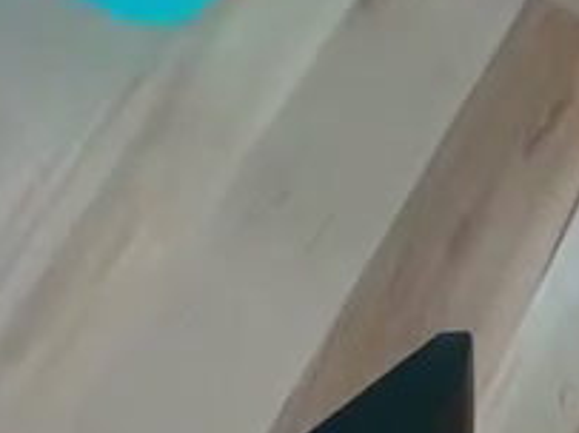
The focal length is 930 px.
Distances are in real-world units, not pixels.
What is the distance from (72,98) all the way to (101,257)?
0.05m

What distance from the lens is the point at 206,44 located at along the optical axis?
0.911 feet

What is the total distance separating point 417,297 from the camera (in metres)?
0.25

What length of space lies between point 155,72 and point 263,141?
36mm

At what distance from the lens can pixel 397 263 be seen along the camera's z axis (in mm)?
252

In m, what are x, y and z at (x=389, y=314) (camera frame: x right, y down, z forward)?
(0.027, 0.026, 0.248)

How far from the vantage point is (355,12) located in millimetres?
278

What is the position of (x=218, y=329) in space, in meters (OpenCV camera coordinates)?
(-0.017, 0.029, 0.251)

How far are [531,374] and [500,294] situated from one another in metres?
0.02

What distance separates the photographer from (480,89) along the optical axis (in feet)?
0.88

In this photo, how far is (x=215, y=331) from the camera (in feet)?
0.82

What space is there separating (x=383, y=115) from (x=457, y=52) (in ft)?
0.10

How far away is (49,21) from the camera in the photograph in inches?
11.15

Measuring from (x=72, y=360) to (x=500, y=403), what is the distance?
108 millimetres

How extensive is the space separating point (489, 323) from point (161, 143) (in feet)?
0.33

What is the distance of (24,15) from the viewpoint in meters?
0.28

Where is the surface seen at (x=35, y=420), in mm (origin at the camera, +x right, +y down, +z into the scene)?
(-59, 50, 247)

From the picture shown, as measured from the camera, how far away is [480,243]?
25.2 cm
